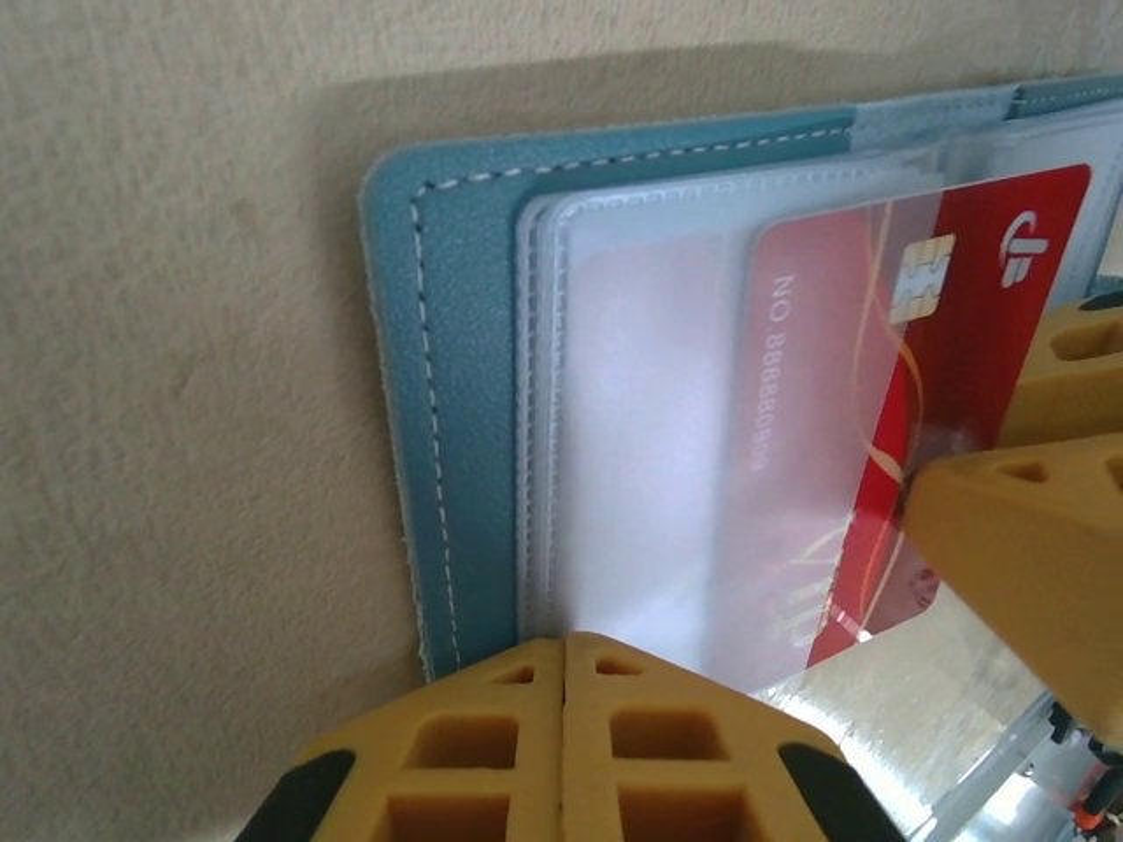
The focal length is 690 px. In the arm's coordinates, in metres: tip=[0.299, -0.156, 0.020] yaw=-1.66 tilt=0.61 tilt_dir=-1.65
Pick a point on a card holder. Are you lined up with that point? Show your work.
Card holder: at (465, 404)
Going straight down, the gripper lands at: (534, 638)
Gap right in the image ~ -0.012 m
Gap up in the image ~ 0.043 m
Image right, in the arm's axes = (cos(yaw), sin(yaw)) = (cos(-1.66), sin(-1.66)) = (-0.089, -0.996)
Image up, in the arm's axes = (-sin(yaw), cos(yaw)) = (0.996, -0.089)
Move = gap right * image right + gap up * image up = -0.012 * (-0.089, -0.996) + 0.043 * (0.996, -0.089) = (0.044, 0.008) m
Target = tip + move = (0.299, -0.156) + (0.044, 0.008) = (0.343, -0.148) m
Distance to move = sqrt(0.044**2 + 0.008**2) = 0.045 m
Lined up (within 0.02 m)? 0.045 >= 0.02, so no
